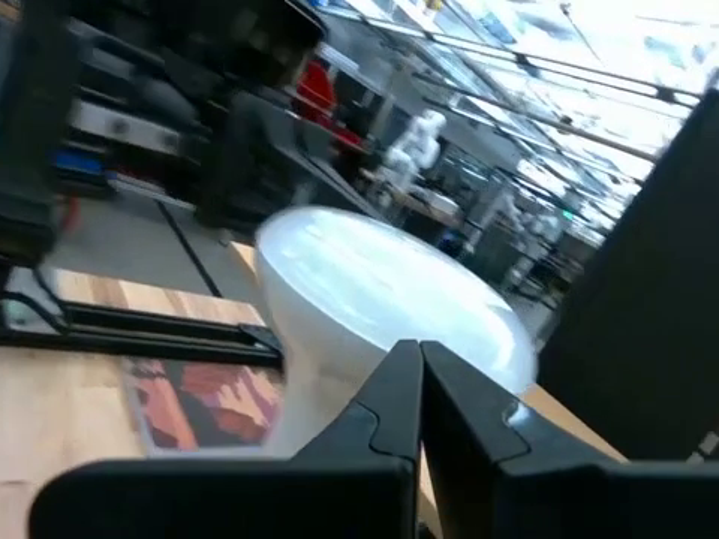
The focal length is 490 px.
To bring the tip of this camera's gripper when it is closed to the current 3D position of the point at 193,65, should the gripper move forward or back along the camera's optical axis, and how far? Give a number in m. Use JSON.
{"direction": "forward", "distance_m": 0.105}

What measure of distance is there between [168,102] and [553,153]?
5.347 m

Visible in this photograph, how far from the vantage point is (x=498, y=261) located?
4.985 meters

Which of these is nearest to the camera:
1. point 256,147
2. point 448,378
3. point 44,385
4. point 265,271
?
point 448,378

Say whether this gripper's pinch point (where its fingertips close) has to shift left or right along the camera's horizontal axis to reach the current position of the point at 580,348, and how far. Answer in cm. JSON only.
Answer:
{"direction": "right", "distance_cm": 54.1}

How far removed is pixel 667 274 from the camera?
1094 mm

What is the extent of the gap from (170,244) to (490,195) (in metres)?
3.416

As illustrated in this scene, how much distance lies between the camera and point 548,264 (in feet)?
16.510

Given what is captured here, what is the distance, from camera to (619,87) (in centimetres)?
419.1

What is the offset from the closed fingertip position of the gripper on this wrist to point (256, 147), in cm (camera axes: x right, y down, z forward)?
(-6.0, -7.5, 11.6)

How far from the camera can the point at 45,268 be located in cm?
55.3

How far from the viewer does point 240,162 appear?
22.5cm

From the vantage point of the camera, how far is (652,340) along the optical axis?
1089mm

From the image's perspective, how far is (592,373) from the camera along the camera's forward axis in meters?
1.163

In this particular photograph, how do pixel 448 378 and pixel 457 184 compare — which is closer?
pixel 448 378

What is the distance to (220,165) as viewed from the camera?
0.727 feet

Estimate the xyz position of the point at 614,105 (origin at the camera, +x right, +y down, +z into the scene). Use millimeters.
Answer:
(2344, -1504, 4369)

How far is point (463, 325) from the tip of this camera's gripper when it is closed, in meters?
0.031

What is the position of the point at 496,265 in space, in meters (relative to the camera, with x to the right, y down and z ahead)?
(1.421, -0.037, 4.986)

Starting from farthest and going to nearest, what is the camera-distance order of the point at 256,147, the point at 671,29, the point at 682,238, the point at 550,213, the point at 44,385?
the point at 550,213 > the point at 671,29 > the point at 682,238 > the point at 44,385 > the point at 256,147

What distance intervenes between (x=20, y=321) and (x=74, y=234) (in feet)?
7.538

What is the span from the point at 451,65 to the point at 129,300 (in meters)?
5.206

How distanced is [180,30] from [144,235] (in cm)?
291.4

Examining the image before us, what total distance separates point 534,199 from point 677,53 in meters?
1.866

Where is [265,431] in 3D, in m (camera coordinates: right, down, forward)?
(-0.105, 0.182, 0.543)

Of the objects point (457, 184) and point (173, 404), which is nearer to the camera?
point (173, 404)

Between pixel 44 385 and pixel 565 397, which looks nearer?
pixel 44 385
